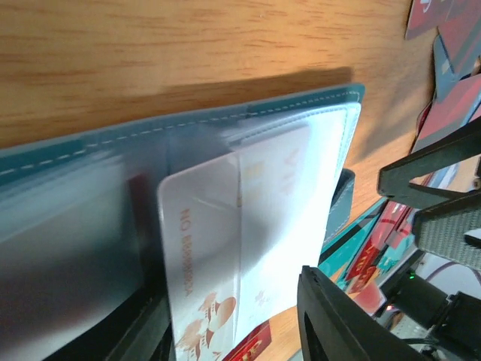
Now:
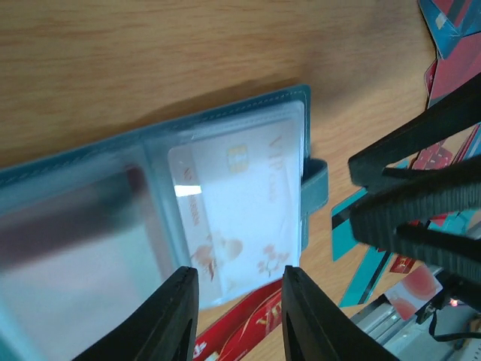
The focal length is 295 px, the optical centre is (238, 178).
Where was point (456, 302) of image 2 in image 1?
[391, 308]
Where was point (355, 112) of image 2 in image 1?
[358, 155]
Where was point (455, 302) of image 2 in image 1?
[390, 308]
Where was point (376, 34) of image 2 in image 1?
[394, 78]
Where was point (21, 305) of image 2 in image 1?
out of view
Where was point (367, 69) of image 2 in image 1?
[377, 113]
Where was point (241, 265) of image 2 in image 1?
[232, 332]
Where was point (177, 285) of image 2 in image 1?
on the gripper
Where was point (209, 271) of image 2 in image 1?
[197, 347]
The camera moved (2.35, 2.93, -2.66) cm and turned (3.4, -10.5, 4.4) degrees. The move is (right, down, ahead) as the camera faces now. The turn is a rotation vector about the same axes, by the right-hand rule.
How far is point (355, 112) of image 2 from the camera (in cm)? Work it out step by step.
Same point in image 1: (358, 155)
Lens distortion: small
Without the rotation = (358, 155) rotated by (-3.4, 10.5, -4.4) degrees = (424, 159)
Shift in x = 424 - 355 = 69 px
Pixels from centre = 424 - 238 = 186 px
Depth = (focal length * move right - pixels from centre * move ahead) / shift = (295 * 2.35 - 186 * (-2.66)) / 69 = (693.25 - (-494.76)) / 69 = 1188.01 / 69 = 17.2 cm
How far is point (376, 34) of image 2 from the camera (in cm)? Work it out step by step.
Same point in image 1: (394, 78)
Lens distortion: small
Without the rotation = (394, 78) rotated by (-3.4, 10.5, -4.4) degrees = (458, 71)
Shift in x = 458 - 376 = 82 px
Pixels from centre = 458 - 238 = 220 px
Depth = (focal length * move right - pixels from centre * move ahead) / shift = (295 * 2.35 - 220 * (-2.66)) / 82 = (693.25 - (-585.2)) / 82 = 1278.45 / 82 = 15.6 cm
